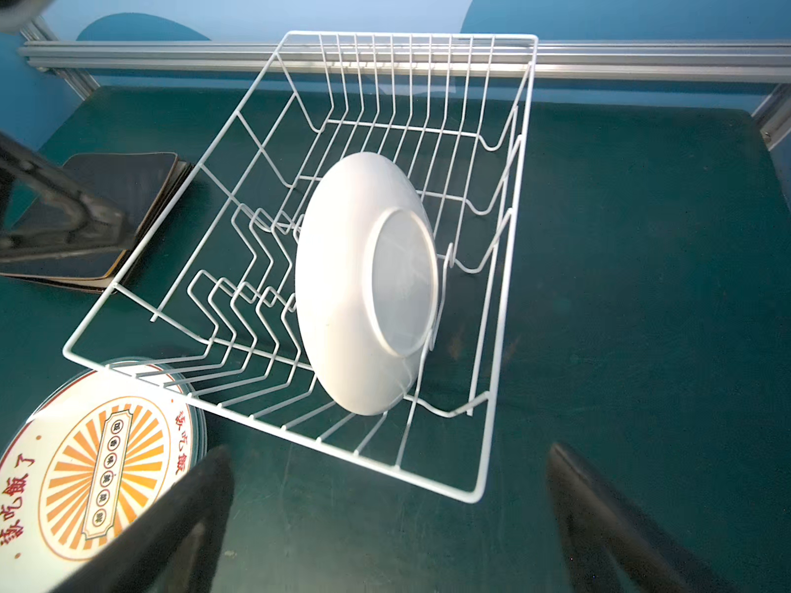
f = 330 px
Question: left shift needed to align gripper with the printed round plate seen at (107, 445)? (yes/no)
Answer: Yes.

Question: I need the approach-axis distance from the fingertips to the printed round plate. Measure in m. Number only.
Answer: 0.163

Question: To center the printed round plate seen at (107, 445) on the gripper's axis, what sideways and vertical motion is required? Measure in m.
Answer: 0.271 to the left, 0.208 down

